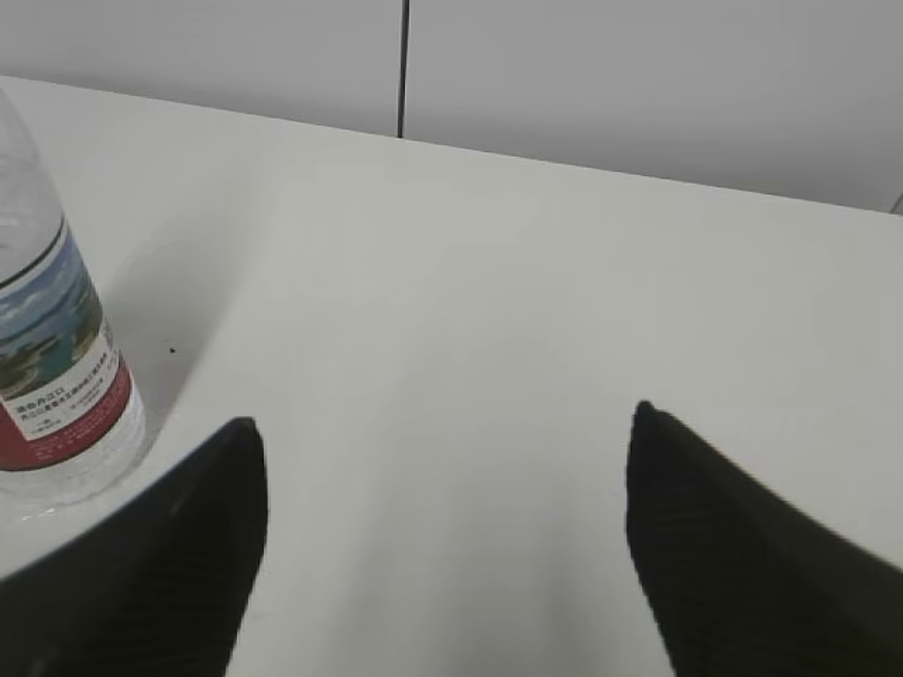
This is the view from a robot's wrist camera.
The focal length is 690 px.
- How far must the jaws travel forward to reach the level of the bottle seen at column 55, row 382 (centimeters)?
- 10.0 centimeters
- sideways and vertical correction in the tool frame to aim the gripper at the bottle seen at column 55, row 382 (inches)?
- 4.9 inches to the left; 1.6 inches down
